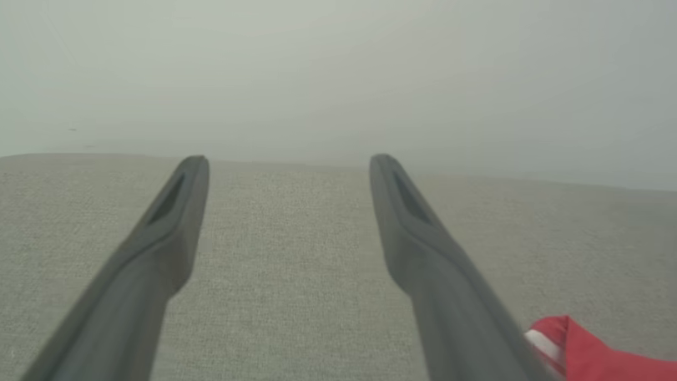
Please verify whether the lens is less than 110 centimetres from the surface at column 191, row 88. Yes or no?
Yes
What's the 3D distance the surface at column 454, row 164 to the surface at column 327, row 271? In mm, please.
I get 446 millimetres.
